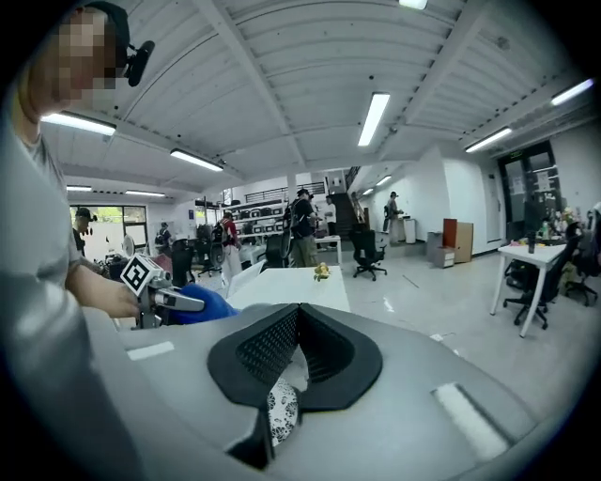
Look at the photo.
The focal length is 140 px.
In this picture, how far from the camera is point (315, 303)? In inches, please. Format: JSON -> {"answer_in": 26.7}
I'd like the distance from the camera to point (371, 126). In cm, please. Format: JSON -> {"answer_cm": 160.0}
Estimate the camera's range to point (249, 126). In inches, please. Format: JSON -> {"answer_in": 76.8}
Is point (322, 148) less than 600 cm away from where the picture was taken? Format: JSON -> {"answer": true}
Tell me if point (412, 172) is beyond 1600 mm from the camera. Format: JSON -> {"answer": true}
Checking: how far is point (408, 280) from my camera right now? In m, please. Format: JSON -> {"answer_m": 2.097}
